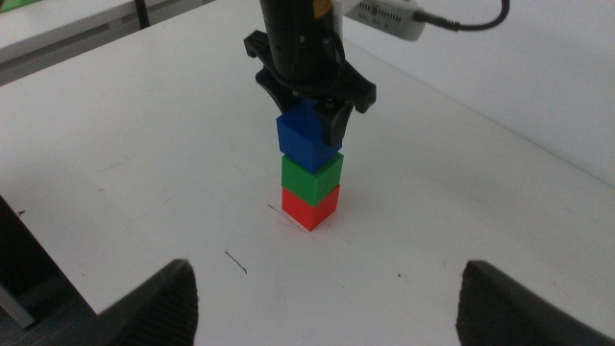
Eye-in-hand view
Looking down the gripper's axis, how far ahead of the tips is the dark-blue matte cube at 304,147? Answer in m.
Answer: Around 0.313 meters forward.
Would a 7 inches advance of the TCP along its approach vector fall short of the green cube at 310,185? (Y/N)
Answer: Y
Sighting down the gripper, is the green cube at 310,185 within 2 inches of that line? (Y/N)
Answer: N
